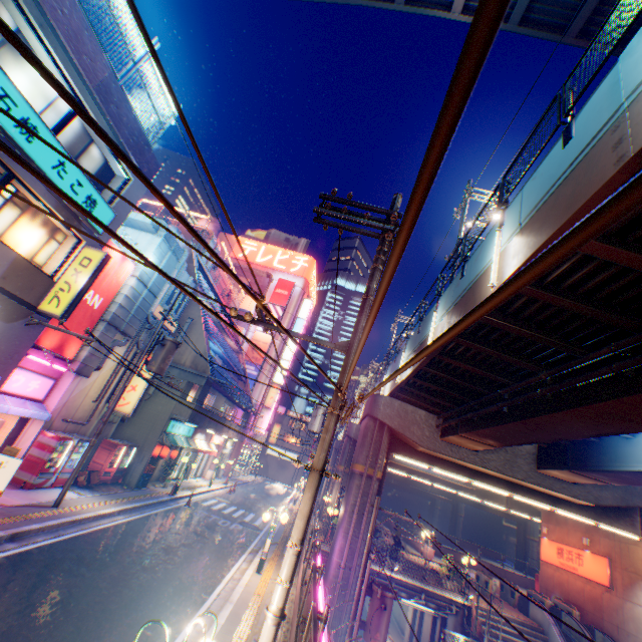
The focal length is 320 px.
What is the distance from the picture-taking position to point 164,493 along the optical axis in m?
19.5

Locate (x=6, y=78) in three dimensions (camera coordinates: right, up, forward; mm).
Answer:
(-7271, 5601, 7422)

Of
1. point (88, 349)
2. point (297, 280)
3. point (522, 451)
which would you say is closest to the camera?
point (88, 349)

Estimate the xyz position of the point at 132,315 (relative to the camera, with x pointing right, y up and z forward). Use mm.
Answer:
(-9393, 276, 16031)

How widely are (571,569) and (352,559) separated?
17873 mm

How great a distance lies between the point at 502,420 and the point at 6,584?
15.2 metres

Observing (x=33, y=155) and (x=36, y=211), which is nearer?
(x=33, y=155)

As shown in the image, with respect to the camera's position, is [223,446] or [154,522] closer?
[154,522]

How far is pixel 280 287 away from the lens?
156 ft

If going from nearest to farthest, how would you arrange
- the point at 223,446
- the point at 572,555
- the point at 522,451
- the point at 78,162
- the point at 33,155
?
1. the point at 33,155
2. the point at 78,162
3. the point at 522,451
4. the point at 572,555
5. the point at 223,446

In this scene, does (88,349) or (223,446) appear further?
(223,446)

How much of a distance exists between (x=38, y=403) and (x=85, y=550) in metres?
6.66

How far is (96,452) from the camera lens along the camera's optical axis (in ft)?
55.9

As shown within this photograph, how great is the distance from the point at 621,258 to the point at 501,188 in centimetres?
419

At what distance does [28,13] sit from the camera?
7578mm

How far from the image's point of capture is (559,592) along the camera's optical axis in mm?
23297

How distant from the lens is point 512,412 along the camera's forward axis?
1198 cm

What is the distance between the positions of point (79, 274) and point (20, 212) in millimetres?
2147

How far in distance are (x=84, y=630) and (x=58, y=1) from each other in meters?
14.5

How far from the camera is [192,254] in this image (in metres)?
25.2

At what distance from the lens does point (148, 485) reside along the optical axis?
20297mm

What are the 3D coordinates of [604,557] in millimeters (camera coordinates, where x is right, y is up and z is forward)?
(18139, -15121, 20547)

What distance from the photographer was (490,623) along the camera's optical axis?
54.0ft
